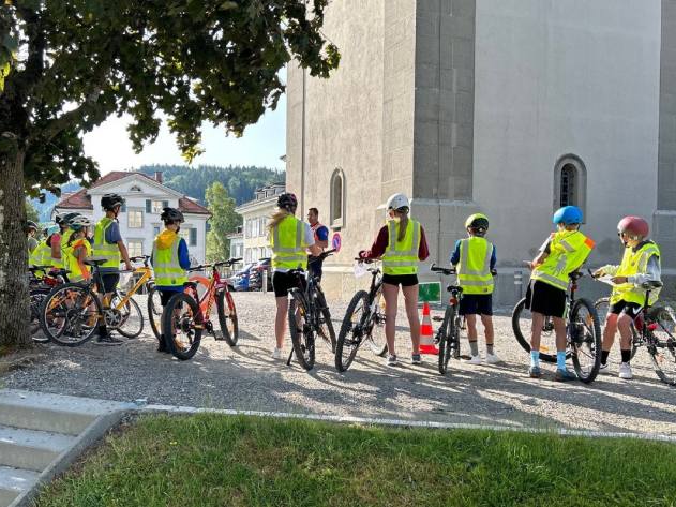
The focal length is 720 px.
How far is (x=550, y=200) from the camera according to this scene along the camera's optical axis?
784 inches

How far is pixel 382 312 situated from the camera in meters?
8.94

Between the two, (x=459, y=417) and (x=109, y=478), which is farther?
(x=459, y=417)

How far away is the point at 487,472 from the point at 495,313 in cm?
1236

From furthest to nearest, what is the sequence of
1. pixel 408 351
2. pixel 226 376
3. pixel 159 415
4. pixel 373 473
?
pixel 408 351, pixel 226 376, pixel 159 415, pixel 373 473

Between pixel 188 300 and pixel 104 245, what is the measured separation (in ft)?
6.29

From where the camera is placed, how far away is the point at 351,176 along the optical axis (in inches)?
890

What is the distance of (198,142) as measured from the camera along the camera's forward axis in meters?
11.7

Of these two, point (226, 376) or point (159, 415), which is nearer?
point (159, 415)

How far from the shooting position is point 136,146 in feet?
36.5

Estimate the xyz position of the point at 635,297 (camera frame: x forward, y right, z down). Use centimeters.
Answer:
(785, 321, 47)

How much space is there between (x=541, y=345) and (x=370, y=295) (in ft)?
9.71

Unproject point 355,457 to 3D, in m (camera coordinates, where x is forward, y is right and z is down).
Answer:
(4.88, 0.12, 1.37)

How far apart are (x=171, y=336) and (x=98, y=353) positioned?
1.22 m

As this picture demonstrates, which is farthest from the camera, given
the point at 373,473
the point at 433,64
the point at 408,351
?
the point at 433,64

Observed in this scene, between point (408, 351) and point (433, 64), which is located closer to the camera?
point (408, 351)

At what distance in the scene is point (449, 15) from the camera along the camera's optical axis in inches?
743

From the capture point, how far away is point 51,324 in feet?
30.5

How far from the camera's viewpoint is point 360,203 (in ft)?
72.0

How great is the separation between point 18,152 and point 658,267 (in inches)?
294

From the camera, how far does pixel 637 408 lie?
667cm

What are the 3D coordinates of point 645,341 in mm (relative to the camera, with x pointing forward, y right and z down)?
(7894, 3337, 953)

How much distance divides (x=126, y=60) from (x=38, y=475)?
18.5ft
